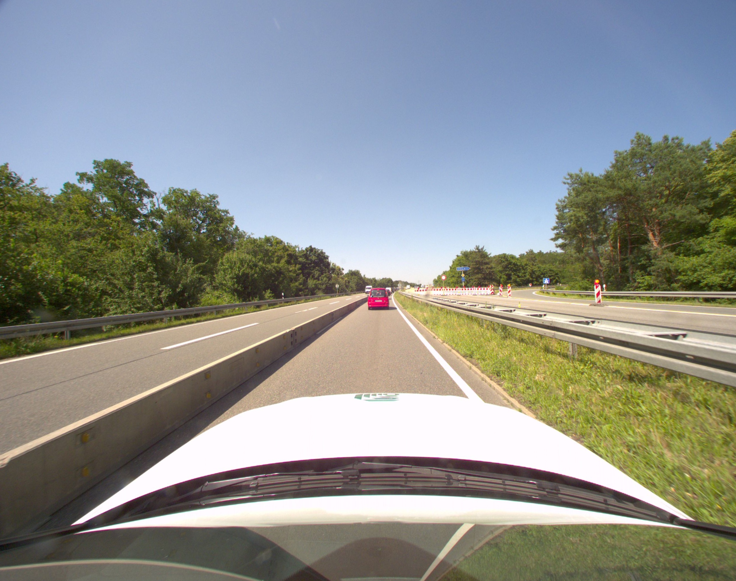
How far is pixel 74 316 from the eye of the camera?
9.95 metres

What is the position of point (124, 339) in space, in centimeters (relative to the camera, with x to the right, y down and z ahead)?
(-849, 172, 940)

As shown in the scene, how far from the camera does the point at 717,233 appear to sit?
72.0 ft

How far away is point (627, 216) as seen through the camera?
3173 centimetres

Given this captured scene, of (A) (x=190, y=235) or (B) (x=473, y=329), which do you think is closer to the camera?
(B) (x=473, y=329)

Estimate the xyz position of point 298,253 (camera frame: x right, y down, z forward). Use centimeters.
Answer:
(-1740, -813, 6413)

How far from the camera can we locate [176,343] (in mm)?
8451

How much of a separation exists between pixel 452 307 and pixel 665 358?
25.9 ft

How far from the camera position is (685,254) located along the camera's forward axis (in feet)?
75.6

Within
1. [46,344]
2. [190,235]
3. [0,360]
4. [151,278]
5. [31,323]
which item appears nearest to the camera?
[0,360]

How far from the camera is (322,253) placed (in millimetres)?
68791

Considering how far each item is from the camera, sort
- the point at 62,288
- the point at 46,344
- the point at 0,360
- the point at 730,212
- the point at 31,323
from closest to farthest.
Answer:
1. the point at 0,360
2. the point at 46,344
3. the point at 31,323
4. the point at 62,288
5. the point at 730,212

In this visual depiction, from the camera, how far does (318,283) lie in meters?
60.6

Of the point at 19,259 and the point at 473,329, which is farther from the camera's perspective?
the point at 19,259

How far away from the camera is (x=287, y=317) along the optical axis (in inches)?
642

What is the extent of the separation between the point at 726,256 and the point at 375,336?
2650 cm

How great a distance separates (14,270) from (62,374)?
8105 mm

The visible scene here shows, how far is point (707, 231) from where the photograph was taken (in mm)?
24001

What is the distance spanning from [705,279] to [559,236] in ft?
64.4

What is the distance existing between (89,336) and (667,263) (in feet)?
119

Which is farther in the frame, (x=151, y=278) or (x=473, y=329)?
(x=151, y=278)

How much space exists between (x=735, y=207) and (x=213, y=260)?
186 feet

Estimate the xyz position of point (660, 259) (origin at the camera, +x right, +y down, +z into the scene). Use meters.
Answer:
(24.05, -2.41, 23.07)
